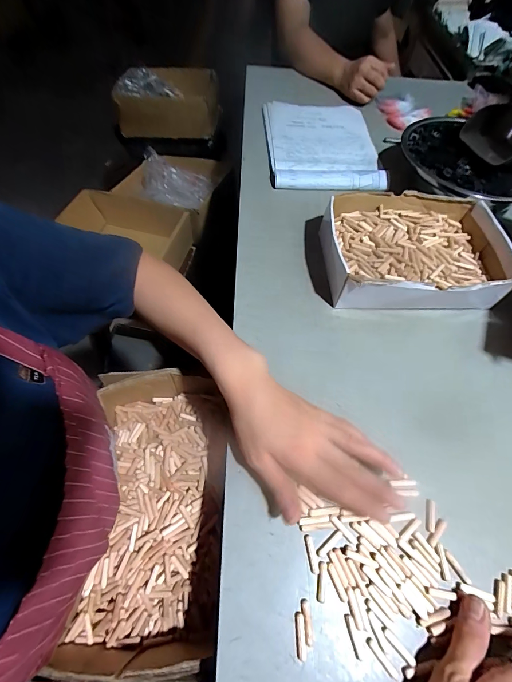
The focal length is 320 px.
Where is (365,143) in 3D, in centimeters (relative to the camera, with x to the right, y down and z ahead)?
(22.4, -40.2, 66.0)

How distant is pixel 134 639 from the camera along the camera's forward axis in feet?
1.125

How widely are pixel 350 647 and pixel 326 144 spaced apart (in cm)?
74.6

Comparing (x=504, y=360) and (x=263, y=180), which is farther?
(x=263, y=180)

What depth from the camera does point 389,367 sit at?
413 millimetres

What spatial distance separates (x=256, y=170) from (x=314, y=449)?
1.663ft

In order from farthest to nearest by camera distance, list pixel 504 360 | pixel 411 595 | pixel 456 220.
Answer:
pixel 456 220 → pixel 504 360 → pixel 411 595

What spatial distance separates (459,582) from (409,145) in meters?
0.628

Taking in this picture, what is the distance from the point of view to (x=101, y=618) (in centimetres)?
35.6

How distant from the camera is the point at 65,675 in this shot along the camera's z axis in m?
0.293

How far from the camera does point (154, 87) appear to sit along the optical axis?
1.043 m

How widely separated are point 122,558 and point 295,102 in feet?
2.879

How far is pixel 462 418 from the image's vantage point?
1.250 ft

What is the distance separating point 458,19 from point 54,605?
174.1 centimetres

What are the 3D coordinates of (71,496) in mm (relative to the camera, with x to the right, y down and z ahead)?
(-132, 112, 231)

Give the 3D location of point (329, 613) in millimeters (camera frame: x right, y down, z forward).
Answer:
(62, 232, 275)

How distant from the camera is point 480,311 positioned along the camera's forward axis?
0.459 meters

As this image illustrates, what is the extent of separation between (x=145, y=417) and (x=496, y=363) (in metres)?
0.475

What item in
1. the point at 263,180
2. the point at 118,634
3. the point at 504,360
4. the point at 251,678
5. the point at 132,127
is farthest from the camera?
the point at 132,127

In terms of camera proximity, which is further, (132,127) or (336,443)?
(132,127)

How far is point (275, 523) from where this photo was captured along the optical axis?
1.013 feet

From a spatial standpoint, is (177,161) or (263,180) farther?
(177,161)

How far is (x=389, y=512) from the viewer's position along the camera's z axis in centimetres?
28.8
